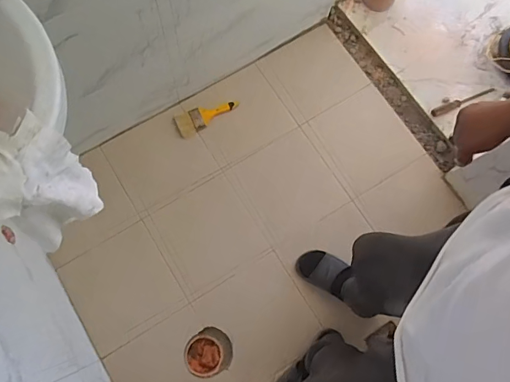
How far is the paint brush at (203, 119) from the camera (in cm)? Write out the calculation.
Opposite edges: (176, 128), (239, 103)
Actual span parallel to the image plane ≈ 22.1 cm
Span in the image = √((239 − 176)² + (128 − 103)²) = 68 px
Focal length ≈ 420 px
Distance = focal length × actual span / span in the image = 420 × 22.1 / 68 = 136.5 cm
